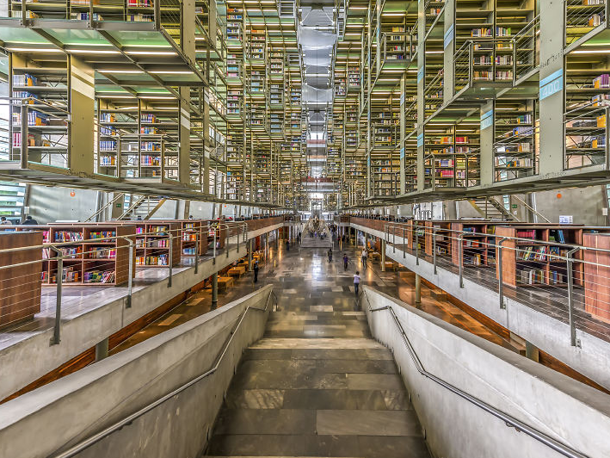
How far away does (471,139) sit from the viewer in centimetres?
935

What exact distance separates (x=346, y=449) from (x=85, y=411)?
221cm

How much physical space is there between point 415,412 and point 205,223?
22.3ft

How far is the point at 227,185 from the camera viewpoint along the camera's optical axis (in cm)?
1158

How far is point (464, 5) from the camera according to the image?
6.40 metres

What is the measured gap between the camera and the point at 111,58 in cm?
521

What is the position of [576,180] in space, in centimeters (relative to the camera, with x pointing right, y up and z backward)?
(459, 83, -447)

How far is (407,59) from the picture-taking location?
27.8ft

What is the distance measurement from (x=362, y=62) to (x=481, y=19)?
6.78 meters

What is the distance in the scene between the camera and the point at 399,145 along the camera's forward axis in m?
10.6

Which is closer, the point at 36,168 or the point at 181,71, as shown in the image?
the point at 36,168

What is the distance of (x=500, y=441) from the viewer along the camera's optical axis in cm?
198

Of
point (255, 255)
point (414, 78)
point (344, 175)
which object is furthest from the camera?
point (344, 175)

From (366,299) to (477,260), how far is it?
317 cm

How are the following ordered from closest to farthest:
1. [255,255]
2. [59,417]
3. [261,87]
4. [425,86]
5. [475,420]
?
[59,417], [475,420], [425,86], [261,87], [255,255]

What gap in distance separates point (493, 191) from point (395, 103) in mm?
6709

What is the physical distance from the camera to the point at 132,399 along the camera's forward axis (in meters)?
2.21

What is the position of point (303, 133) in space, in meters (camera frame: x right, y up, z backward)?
(-0.04, 7.77, -22.36)

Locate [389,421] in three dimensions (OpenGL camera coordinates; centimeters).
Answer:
(93, -209, -308)

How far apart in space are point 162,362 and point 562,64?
636 cm

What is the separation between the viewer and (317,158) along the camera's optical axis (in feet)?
125

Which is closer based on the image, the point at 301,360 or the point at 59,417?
the point at 59,417

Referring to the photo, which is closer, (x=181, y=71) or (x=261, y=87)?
(x=181, y=71)
